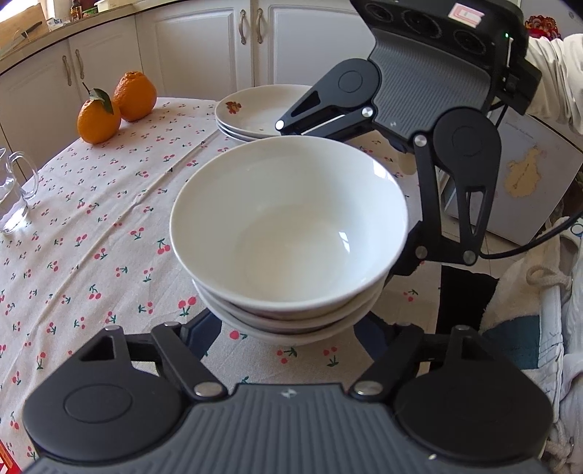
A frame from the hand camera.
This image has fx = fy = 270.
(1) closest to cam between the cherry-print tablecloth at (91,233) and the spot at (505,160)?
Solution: The cherry-print tablecloth at (91,233), it seems.
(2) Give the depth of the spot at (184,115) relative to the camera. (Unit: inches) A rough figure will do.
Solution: The camera is 15 in from the spot at (184,115).
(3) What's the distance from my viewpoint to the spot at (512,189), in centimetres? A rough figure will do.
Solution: Close to 77 cm.
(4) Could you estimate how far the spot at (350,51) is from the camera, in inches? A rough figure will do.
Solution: I'd estimate 28 in.
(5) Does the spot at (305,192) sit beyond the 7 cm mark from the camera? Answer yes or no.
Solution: Yes
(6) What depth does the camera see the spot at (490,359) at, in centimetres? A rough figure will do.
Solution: About 6 cm.
